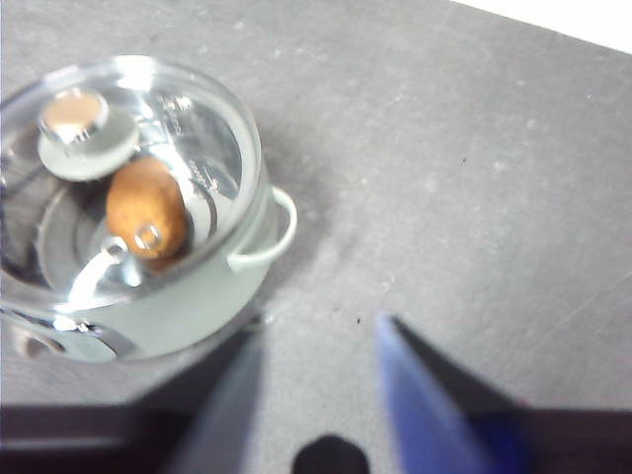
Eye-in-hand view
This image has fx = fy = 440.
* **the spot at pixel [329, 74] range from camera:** 0.594 m
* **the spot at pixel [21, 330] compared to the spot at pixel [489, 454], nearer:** the spot at pixel [489, 454]
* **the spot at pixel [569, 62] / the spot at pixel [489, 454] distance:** 0.677 m
